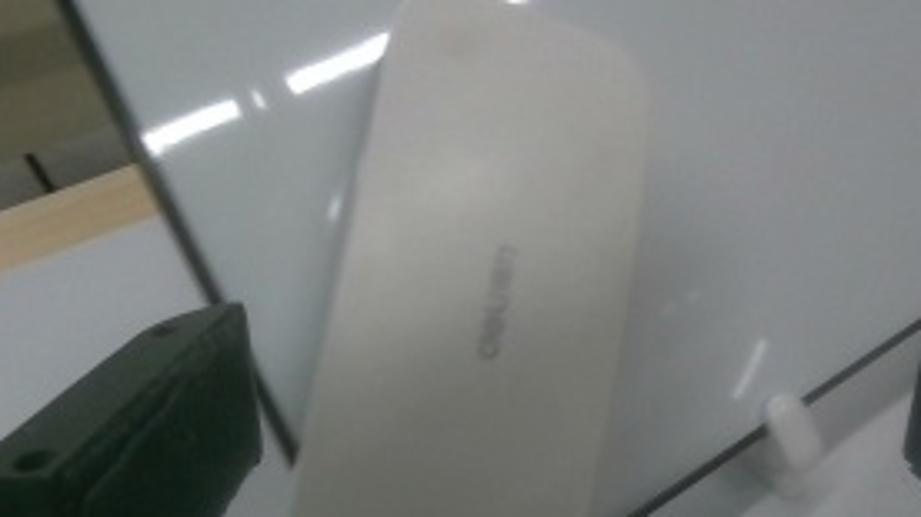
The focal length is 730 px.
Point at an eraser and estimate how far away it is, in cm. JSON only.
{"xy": [475, 321], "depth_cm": 14.8}
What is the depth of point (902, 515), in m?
0.207
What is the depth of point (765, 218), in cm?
20.3
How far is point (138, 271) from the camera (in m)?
0.320
